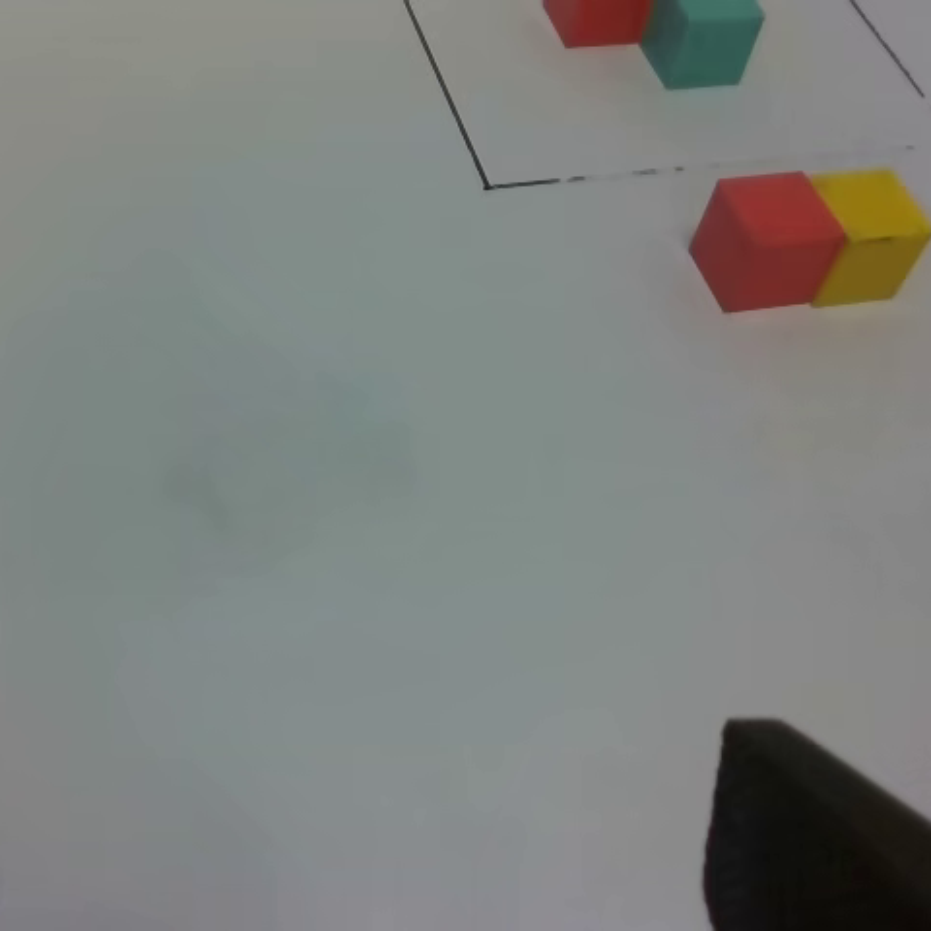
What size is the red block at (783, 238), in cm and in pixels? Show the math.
Real size ≈ 6.1 cm
Edges: (691, 250), (843, 231)
Size in the image = √((843 - 691)² + (250 - 231)²) = 153 px
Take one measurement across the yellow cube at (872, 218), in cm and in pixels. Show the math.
Real size ≈ 5.3 cm
Edges: (872, 171), (872, 299)
Size in the image = 299 - 171 = 128 px
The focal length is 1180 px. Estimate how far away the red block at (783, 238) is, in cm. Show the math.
Depth = focal length × real size / size in the image = 1180 × 6.1 / 153 = 47.0 cm
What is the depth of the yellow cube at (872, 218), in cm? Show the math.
Depth = focal length × real size / size in the image = 1180 × 5.3 / 128 = 48.9 cm
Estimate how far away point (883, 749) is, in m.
0.381
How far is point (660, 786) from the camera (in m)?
0.371
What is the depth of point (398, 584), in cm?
41.1
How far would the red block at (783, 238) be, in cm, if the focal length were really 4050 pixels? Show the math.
Depth = focal length × real size / size in the image = 4050 × 6.1 / 153 = 161.5 cm
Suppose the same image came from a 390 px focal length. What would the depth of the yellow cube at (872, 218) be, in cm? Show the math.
Depth = focal length × real size / size in the image = 390 × 5.3 / 128 = 16.1 cm
